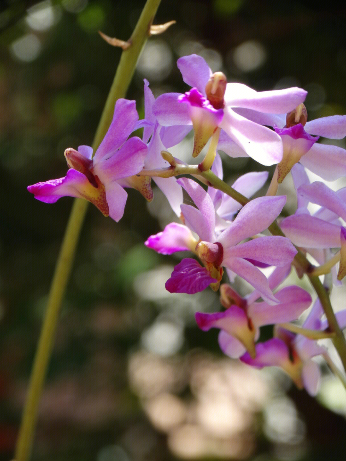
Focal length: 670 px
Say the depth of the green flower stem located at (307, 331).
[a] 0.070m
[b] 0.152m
b
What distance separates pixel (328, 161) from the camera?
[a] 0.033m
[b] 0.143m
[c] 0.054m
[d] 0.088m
b
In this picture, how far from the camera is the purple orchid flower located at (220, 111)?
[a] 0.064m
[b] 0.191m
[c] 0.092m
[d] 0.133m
d
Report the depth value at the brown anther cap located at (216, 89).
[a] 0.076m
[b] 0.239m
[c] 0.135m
c
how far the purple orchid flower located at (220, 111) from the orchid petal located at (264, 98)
0.009m.
